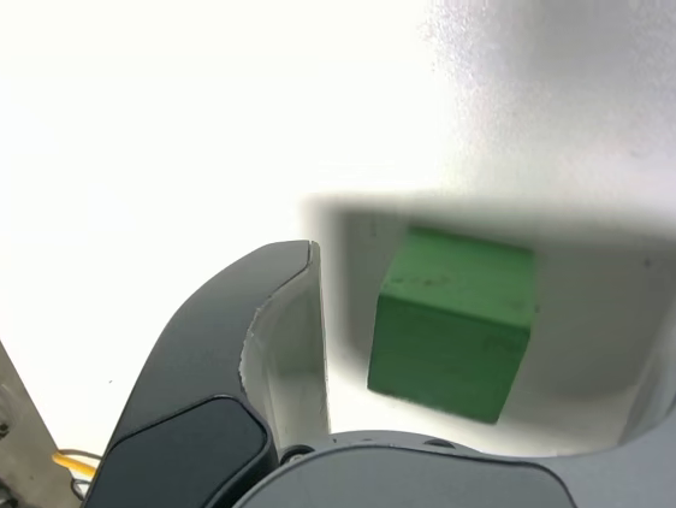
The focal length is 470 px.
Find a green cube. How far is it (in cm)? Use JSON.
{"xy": [456, 301], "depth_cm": 12.6}
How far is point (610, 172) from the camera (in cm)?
12.5
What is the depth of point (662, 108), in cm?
11.4
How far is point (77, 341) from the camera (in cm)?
27.1
